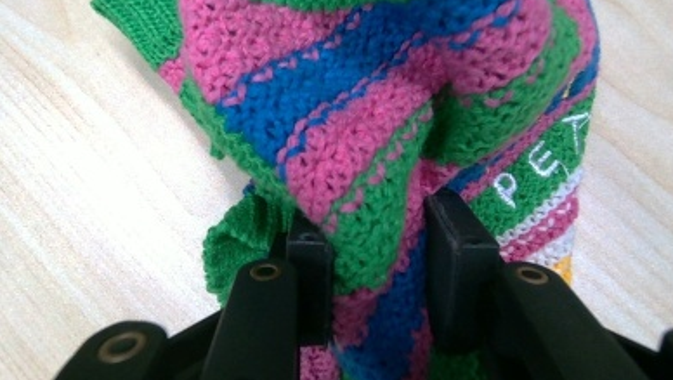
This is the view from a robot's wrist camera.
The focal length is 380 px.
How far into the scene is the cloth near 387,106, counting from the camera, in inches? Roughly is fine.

3 inches, roughly.

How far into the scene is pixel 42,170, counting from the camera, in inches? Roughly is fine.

5 inches, roughly.

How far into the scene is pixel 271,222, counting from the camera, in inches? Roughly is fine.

4 inches, roughly.

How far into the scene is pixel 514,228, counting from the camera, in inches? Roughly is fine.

4 inches, roughly.

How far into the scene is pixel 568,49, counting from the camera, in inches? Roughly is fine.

3 inches, roughly.

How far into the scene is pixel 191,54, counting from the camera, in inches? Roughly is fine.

3 inches, roughly.

